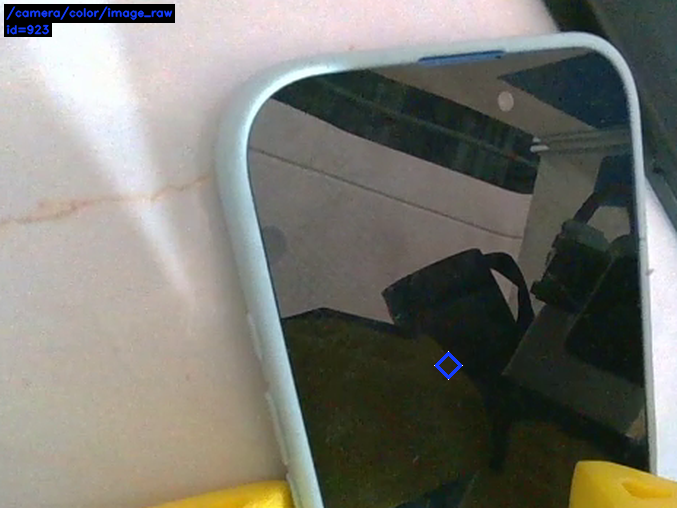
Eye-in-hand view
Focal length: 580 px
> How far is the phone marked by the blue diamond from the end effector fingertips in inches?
approx. 0.8 inches
